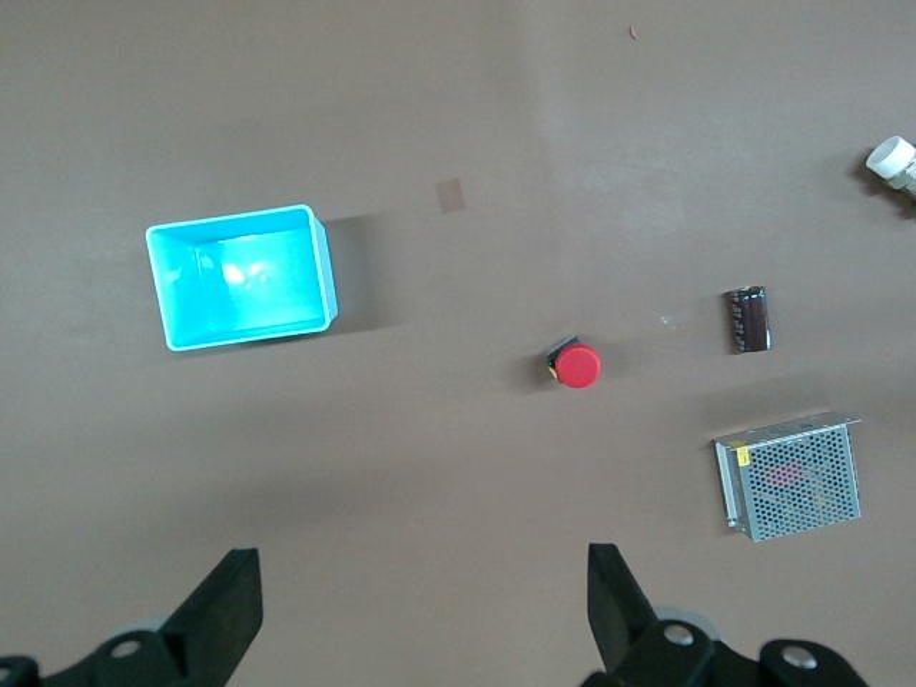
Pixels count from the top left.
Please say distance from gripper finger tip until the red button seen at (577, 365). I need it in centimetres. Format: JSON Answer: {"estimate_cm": 34.0}
